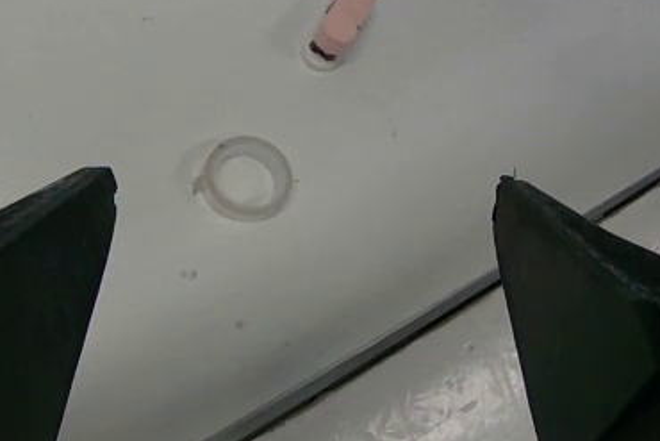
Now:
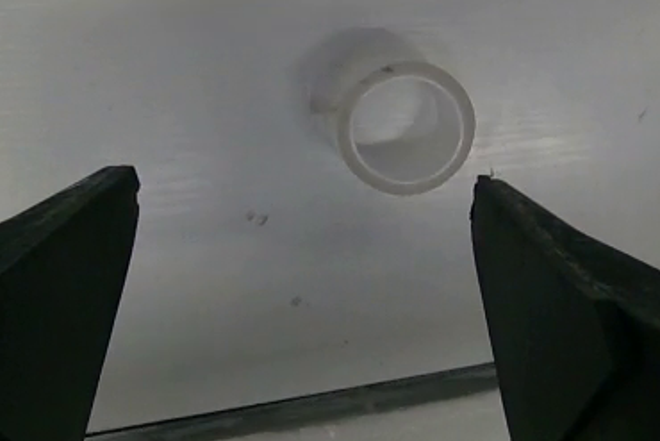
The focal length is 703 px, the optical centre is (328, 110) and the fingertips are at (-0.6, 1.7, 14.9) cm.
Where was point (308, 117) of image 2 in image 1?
[192, 198]
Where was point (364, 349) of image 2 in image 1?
[303, 344]
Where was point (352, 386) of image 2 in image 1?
[309, 377]
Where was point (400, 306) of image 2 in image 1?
[312, 305]
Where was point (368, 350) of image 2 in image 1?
[306, 345]
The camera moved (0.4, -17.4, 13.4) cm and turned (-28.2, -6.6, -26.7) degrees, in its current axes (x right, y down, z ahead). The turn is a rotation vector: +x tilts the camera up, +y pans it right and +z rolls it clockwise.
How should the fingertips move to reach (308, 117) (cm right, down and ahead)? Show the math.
Match in image 1: (192, 198)
Lens distortion: small
Corrected for the turn = (192, 198) rotated by (28.2, 6.6, 26.7) degrees = (324, -205)
Disparity in y = -205 - 117 = -322 px
Pixels from centre = -205 - 110 = -315 px
Depth = (focal length · move down - pixels from centre · move ahead) / disparity = (703 · (-17.4) - (-315) · 13.4) / (-322) = (-12232.2 - (-4221)) / (-322) = -8011.2 / (-322) = 24.9 cm
Right of the camera = (x - centre x) · depth / focal length = (308 - 328) · 24.9 / 703 = -0.7 cm
Down from the camera = (y - centre y) · depth / focal length = (117 - 110) · 24.9 / 703 = 0.2 cm
From the fingertips = (right, down, depth) - fingertips = (-0.7, 0.2, 24.9) - (-0.6, 1.7, 14.9) = (-0.1, -1.5, 10.0) cm
Between the fingers? no
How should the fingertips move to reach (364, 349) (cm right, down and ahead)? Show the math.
Match in image 1: (303, 344)
Lens distortion: small
Corrected for the turn = (303, 344) rotated by (28.2, 6.6, 26.7) degrees = (362, -16)
Disparity in y = -16 - 349 = -365 px
Pixels from centre = -16 - 110 = -126 px
Depth = (focal length · move down - pixels from centre · move ahead) / disparity = (703 · (-17.4) - (-126) · 13.4) / (-365) = (-12232.2 - (-1688.4)) / (-365) = -10543.8 / (-365) = 28.9 cm
Right of the camera = (x - centre x) · depth / focal length = (364 - 328) · 28.9 / 703 = 1.5 cm
Down from the camera = (y - centre y) · depth / focal length = (349 - 110) · 28.9 / 703 = 9.8 cm
From the fingertips = (right, down, depth) - fingertips = (1.5, 9.8, 28.9) - (-0.6, 1.7, 14.9) = (2.1, 8.1, 14.0) cm
Between the fingers? no
